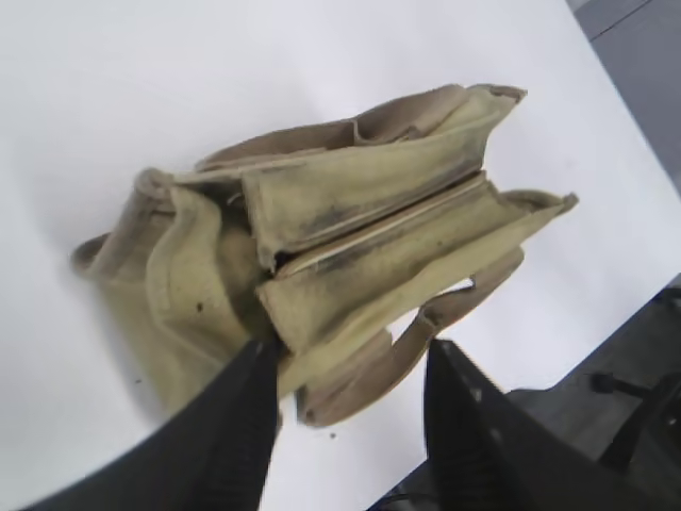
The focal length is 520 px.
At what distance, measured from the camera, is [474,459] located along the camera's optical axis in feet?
0.27

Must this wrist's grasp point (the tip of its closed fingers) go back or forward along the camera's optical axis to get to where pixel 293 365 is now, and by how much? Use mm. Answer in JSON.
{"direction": "forward", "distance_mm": 69}

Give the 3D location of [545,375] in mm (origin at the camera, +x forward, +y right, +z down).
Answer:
(493, 192, 128)

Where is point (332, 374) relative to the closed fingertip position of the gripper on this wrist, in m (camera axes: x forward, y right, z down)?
(0.094, -0.006, 0.020)

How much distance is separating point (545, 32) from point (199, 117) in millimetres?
480

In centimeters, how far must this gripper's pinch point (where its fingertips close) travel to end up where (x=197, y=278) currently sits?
8.6

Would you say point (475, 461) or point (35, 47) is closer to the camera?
point (475, 461)

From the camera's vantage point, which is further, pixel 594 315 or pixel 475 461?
pixel 594 315

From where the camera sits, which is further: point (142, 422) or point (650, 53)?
point (650, 53)

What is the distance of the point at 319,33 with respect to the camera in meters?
0.47

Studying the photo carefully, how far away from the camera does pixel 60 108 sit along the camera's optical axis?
346mm

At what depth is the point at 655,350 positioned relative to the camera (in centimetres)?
190.4

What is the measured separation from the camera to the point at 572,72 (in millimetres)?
670

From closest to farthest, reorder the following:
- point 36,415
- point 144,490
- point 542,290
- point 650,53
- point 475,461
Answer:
point 144,490
point 475,461
point 36,415
point 542,290
point 650,53

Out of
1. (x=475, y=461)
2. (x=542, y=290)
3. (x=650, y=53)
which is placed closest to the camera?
(x=475, y=461)

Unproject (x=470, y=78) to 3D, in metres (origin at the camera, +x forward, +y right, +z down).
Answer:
(0.562, 0.139, -0.171)

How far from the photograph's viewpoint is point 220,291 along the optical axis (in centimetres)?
18.7

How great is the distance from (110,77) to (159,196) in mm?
242

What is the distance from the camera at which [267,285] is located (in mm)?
188

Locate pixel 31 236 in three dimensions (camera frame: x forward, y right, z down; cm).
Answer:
(32.0, -18.7, -0.1)

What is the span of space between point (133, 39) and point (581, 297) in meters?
0.48

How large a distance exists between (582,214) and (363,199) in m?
0.47

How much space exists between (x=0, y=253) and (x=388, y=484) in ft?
0.99

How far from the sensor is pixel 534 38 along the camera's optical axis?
0.65m

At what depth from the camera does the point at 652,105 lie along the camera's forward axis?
47.97 inches

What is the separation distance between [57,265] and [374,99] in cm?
29.8

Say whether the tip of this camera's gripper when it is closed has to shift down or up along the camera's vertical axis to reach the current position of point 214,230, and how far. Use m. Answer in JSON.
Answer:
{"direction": "up", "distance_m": 0.038}
